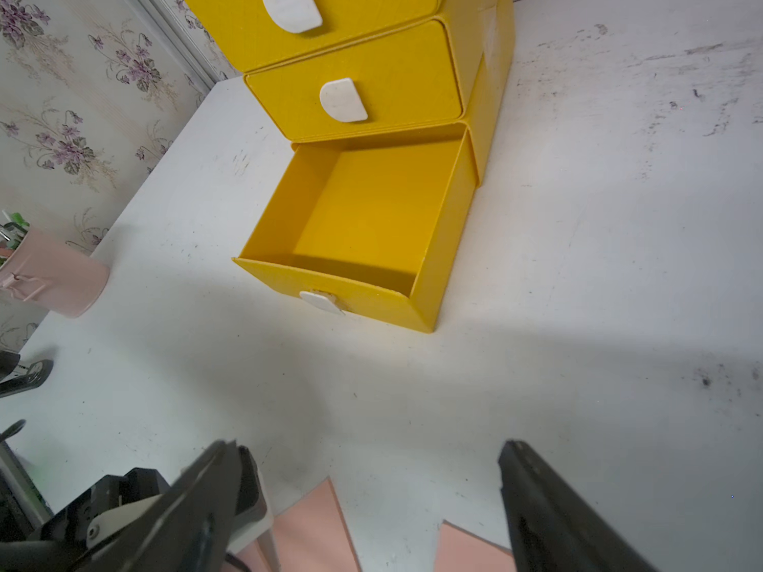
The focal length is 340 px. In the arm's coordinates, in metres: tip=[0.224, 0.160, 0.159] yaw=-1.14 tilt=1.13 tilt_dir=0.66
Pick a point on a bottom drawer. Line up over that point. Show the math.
Bottom drawer: at (356, 236)
Where the gripper would land: (468, 495)
Error right in the picture ~ -0.077 m
Error up in the picture ~ 0.213 m
Picture right, in the arm's axes = (cos(yaw), sin(yaw)) = (cos(-1.14), sin(-1.14)) = (0.418, -0.909)
Picture up, in the arm's axes = (-sin(yaw), cos(yaw)) = (0.909, 0.418)
Move = error right * picture right + error up * picture up = -0.077 * (0.418, -0.909) + 0.213 * (0.909, 0.418) = (0.161, 0.159) m
Target = tip + move = (0.224, 0.160) + (0.161, 0.159) = (0.385, 0.319) m
Distance to move = sqrt(0.161**2 + 0.159**2) = 0.226 m
Lined up before moving (within 0.02 m)? 0.226 >= 0.02, so no
